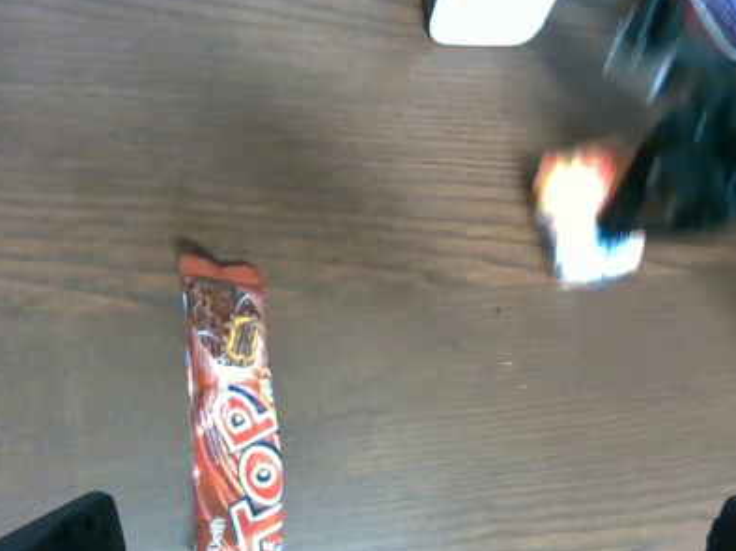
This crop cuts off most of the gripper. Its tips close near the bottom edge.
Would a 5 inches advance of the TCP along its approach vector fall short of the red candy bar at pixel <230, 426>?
Yes.
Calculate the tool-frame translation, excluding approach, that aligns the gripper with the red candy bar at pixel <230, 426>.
4 inches left, 5 inches down.
